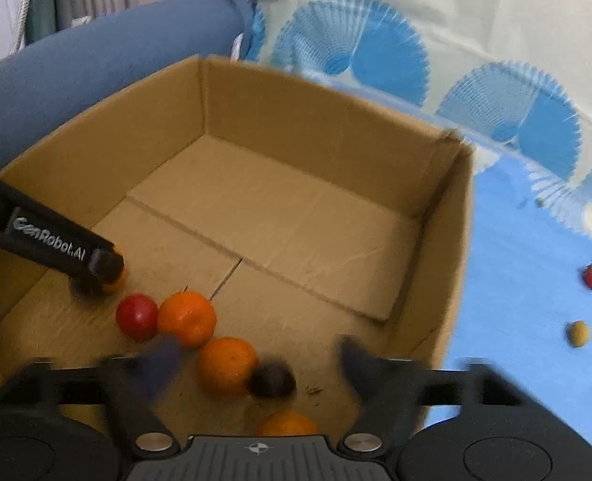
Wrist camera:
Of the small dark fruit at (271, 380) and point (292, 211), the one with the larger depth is point (292, 211).
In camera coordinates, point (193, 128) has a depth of 37cm.
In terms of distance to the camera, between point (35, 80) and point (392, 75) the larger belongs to point (392, 75).
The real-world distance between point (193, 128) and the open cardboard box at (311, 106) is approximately 14cm.
